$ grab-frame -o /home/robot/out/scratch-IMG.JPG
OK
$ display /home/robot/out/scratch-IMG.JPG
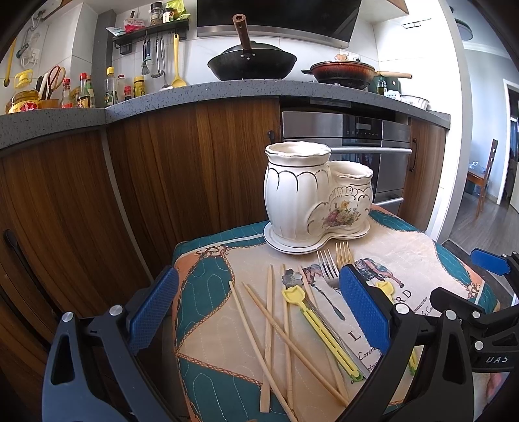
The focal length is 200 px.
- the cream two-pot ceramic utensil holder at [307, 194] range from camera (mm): 228
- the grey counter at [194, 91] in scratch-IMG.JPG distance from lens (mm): 379
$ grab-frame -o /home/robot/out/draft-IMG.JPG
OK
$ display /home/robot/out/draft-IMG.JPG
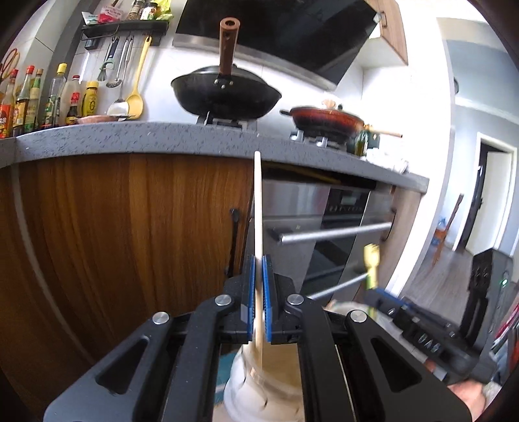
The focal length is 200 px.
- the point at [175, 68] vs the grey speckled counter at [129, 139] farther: point at [175, 68]
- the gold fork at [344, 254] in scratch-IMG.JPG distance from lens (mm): 279
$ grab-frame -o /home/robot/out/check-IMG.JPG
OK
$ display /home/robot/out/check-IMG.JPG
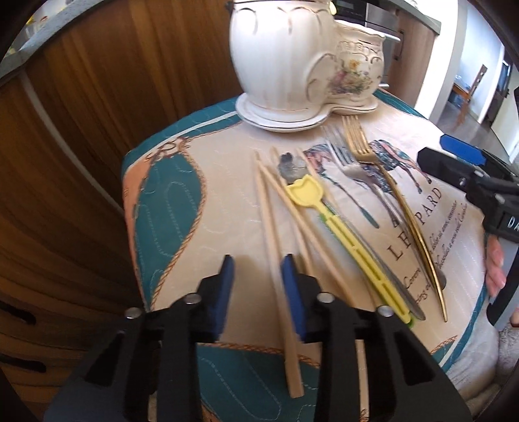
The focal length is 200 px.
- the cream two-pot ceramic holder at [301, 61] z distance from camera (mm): 113
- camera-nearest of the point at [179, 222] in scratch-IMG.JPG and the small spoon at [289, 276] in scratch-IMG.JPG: small spoon at [289, 276] in scratch-IMG.JPG
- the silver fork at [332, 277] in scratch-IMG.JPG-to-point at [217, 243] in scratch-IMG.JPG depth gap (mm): 74
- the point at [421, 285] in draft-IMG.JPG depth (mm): 1269
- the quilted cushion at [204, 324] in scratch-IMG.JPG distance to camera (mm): 188
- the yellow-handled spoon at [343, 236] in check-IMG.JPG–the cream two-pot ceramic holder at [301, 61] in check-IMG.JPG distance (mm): 129
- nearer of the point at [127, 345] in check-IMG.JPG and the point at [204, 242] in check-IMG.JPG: point at [127, 345] in check-IMG.JPG
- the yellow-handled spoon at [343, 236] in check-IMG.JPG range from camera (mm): 123
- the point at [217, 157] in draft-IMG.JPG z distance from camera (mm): 316
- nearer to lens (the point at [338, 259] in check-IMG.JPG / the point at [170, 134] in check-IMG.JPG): point at [338, 259] in check-IMG.JPG
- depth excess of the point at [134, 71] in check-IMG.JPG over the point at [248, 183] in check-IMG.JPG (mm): 100
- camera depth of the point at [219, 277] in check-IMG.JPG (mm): 94
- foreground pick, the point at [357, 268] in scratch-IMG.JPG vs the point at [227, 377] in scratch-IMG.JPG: point at [227, 377] in scratch-IMG.JPG
